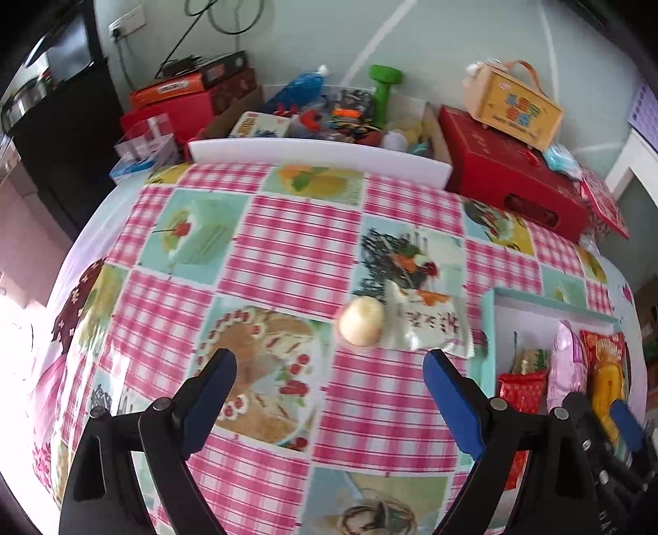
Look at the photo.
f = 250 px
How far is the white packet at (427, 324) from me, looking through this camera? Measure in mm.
Roughly 203 mm from the viewpoint.
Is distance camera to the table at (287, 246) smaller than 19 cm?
No
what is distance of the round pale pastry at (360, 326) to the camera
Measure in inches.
Depth: 7.5 in.
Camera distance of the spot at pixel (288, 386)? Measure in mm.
192 mm, roughly.
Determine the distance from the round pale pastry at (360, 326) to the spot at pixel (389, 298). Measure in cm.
About 4.3 cm, straight-line.
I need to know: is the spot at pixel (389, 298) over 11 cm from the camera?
Yes
